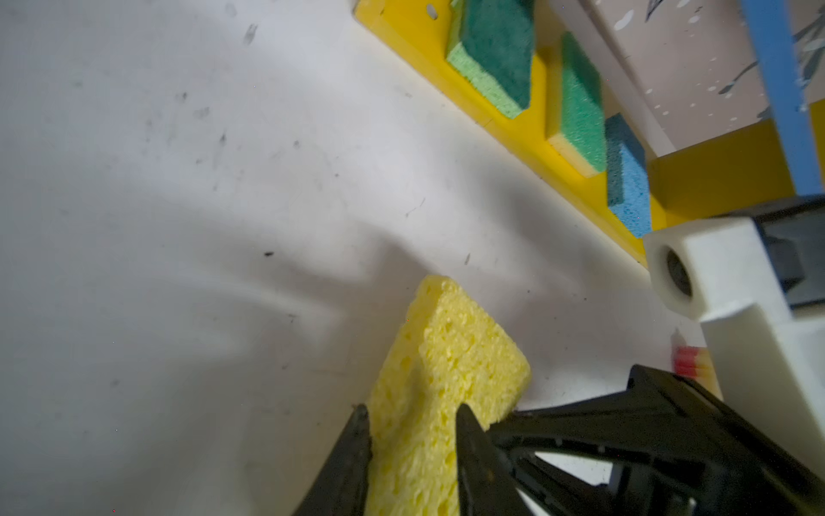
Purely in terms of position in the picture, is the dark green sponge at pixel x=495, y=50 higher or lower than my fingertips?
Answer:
higher
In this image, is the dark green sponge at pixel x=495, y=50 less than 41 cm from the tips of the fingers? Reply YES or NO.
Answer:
YES
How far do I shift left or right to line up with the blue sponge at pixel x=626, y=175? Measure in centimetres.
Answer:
right 23.9 cm
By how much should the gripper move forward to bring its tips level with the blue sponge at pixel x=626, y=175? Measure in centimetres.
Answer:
about 25.9 cm
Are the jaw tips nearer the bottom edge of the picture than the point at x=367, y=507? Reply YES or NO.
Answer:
NO
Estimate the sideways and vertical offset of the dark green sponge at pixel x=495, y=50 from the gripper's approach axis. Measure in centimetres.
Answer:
right 5.6 cm, up 11.3 cm
